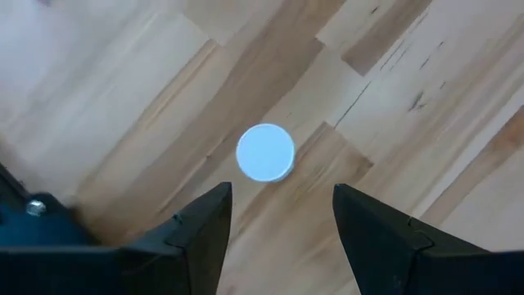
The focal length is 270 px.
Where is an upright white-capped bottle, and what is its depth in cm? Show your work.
Position in the image: (265, 152)
Edges: (236, 152), (295, 152)
Span in the image = 295 − 236 = 59 px
Actual span ≈ 2.7 cm
Distance from the camera = focal length × actual span / span in the image = 270 × 2.7 / 59 = 12.4 cm
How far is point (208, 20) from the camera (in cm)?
19.5
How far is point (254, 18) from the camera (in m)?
0.193
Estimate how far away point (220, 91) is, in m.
0.192
